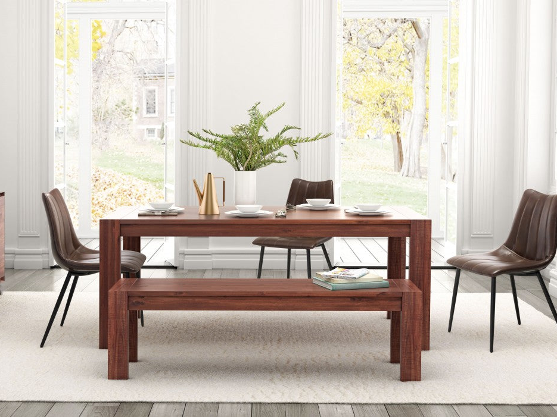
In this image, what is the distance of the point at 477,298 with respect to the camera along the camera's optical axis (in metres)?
4.88

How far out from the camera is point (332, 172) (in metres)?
5.88

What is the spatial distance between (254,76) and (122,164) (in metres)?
3.60

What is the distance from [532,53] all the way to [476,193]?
1.24m

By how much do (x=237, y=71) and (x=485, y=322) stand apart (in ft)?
9.59

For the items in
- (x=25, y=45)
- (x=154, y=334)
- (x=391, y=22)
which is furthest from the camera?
(x=391, y=22)

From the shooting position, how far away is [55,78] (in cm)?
594

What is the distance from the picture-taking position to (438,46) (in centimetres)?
772

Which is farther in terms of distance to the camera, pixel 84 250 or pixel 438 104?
pixel 438 104

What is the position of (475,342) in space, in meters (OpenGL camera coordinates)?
(1.07, -0.73, -3.79)

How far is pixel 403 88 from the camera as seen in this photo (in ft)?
33.7

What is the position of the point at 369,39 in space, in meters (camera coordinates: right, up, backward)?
(1.33, 2.49, -10.30)

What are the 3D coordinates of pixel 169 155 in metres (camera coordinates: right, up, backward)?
(-0.94, 0.46, -6.01)

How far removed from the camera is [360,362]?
3.41 metres

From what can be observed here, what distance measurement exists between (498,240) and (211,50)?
296 centimetres

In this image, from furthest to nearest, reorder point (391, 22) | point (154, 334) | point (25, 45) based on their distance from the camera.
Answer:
1. point (391, 22)
2. point (25, 45)
3. point (154, 334)

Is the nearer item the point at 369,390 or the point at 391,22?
the point at 369,390

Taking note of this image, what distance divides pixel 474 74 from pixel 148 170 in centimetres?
456

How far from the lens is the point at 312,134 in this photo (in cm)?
586

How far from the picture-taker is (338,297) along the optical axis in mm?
3104

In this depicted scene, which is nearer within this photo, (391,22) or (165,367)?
(165,367)

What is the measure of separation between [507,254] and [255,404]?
1.98 metres

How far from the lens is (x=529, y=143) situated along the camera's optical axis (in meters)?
5.70
